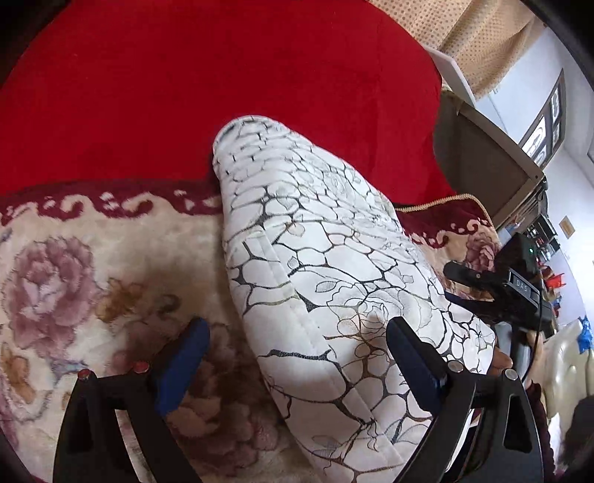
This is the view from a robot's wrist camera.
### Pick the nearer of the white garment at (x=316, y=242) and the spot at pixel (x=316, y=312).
In the depth comparison of the white garment at (x=316, y=242) and the spot at pixel (x=316, y=312), the closer one is the spot at pixel (x=316, y=312).

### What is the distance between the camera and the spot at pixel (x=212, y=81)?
The spot at pixel (x=212, y=81) sits 27.8 cm from the camera.

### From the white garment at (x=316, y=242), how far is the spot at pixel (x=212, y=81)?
The vector from the white garment at (x=316, y=242) to the spot at pixel (x=212, y=81) has a length of 33.9 cm.

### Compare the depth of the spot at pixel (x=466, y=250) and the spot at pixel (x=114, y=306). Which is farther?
When the spot at pixel (x=466, y=250) and the spot at pixel (x=114, y=306) are compared by camera distance, the farther is the spot at pixel (x=466, y=250).

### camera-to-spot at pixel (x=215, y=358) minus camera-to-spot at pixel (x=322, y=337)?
From the camera, the spot at pixel (x=215, y=358) is more distant than the spot at pixel (x=322, y=337) by 3.4 cm.

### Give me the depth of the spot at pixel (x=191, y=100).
Along the camera's viewing axis, the spot at pixel (x=191, y=100) is 28.0 cm out.

